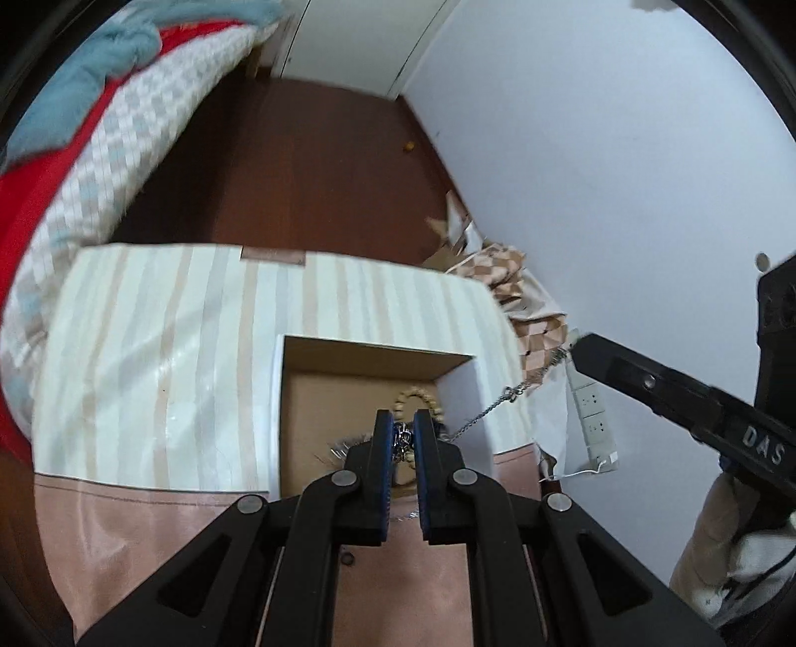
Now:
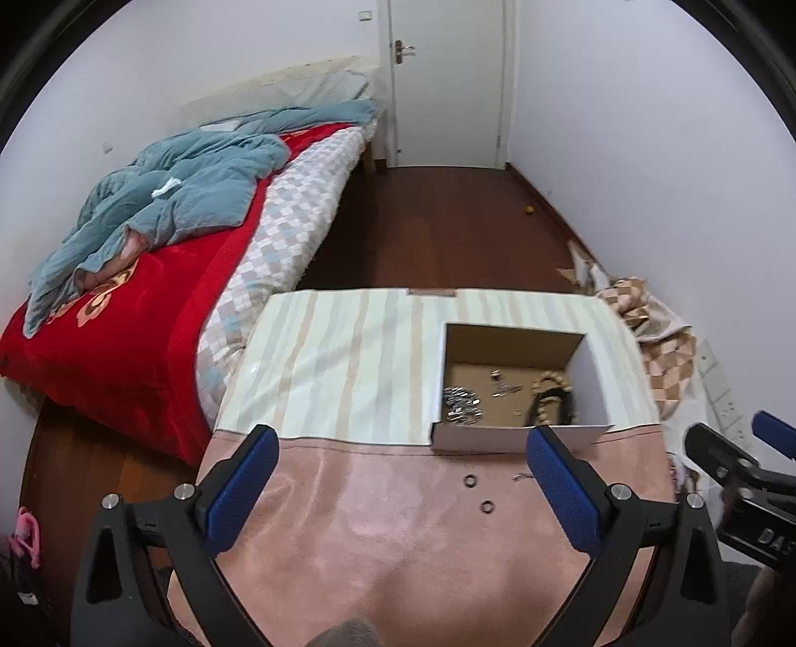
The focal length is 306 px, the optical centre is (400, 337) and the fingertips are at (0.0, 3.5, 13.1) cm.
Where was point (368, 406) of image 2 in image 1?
[186, 440]
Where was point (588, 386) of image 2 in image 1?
[467, 418]
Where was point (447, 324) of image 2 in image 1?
[285, 335]
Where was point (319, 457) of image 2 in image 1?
[146, 514]
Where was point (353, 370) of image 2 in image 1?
[165, 381]
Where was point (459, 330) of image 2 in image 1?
[302, 342]
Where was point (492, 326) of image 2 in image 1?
[350, 341]
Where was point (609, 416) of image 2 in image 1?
[489, 456]
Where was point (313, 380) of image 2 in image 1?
[120, 397]
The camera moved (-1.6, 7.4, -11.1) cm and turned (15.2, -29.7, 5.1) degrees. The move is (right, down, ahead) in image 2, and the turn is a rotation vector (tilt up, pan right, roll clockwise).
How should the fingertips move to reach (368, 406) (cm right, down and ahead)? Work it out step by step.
Match in image 1: (186, 440)
Lens distortion: too large to triangulate
Depth: about 33.6 cm
Right of the camera: about -3.6 cm
Down from the camera: about 7.7 cm
Offset = (right, down, depth) - fingertips = (-3.6, 7.7, 33.6) - (0.0, 3.5, 13.1) = (-3.6, 4.2, 20.5) cm
Would closing now pinch that exact spot? no
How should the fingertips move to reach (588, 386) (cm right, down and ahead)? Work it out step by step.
Match in image 1: (467, 418)
Lens distortion: significant, but it mostly cancels in the depth
Corrected for the turn = (467, 418) rotated by (-15.2, 29.7, -5.1) degrees = (723, 546)
Parallax in y = 546 - 386 = 160 px
Pixels from centre = 546 - 337 = 209 px
Depth = (focal length * move down - pixels from centre * move ahead) / parallax = (306 * 7.4 - 209 * (-11.1)) / 160 = (2264.4 - (-2319.9)) / 160 = 4584.3 / 160 = 28.7 cm
Right of the camera: about 20.7 cm
Down from the camera: about 5.4 cm
Offset = (right, down, depth) - fingertips = (20.7, 5.4, 28.7) - (0.0, 3.5, 13.1) = (20.7, 1.9, 15.6) cm
Would closing now pinch that exact spot? no
